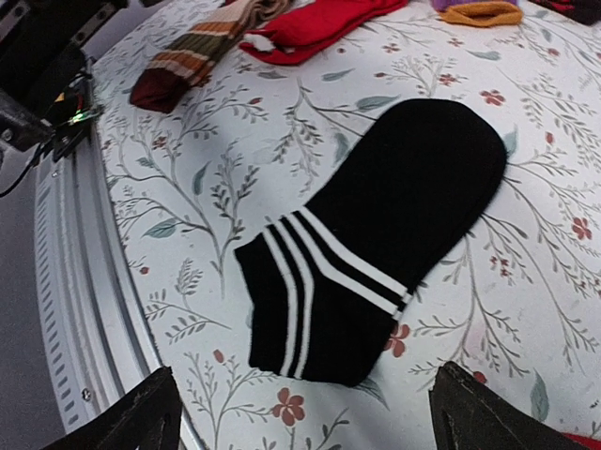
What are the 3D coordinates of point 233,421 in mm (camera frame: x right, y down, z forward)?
(-37, 107, 147)

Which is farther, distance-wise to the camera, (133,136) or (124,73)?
(124,73)

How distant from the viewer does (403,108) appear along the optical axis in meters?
0.186

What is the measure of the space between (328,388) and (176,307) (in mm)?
106

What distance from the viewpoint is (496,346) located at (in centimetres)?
12.5

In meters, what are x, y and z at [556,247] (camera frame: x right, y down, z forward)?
(0.134, 0.013, 0.132)

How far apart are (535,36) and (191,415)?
0.382m

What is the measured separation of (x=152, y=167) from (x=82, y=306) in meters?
0.132

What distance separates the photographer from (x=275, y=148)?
0.704 feet

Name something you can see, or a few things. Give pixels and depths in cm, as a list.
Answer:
- socks [385,221]: 16.3 cm

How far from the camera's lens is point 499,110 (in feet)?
0.573

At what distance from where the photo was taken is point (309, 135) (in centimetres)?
21.1

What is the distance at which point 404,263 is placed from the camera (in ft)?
0.498

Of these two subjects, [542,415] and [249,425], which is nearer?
[542,415]

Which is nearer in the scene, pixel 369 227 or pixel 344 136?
pixel 369 227

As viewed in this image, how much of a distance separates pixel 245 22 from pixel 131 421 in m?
0.348

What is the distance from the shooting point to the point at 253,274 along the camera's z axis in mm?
172

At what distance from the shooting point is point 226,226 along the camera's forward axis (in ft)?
0.657
